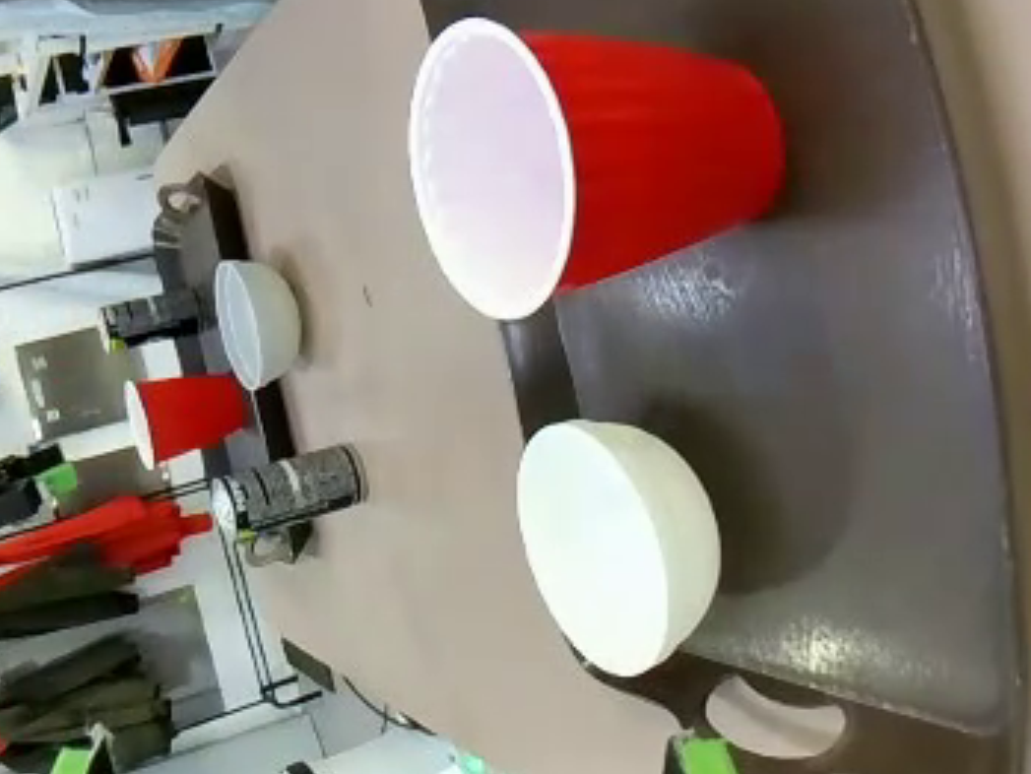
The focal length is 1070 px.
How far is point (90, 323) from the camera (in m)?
4.32
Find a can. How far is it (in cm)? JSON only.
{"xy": [311, 485], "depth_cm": 87.2}
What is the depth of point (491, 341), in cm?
60.5
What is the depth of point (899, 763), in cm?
35.4
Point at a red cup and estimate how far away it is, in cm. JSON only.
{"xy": [574, 155], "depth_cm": 29.0}
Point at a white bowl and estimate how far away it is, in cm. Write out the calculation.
Position in the image: (618, 530)
Edge pixels: (562, 422), (675, 647)
Size in the image = sqrt((675 - 562)^2 + (647 - 422)^2) = 252 px
True size ≈ 10.4 cm
Distance = focal length * true size / size in the image = 1070 * 10.4 / 252 = 44.2 cm
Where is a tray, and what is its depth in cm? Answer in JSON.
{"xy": [805, 353], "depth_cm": 37.3}
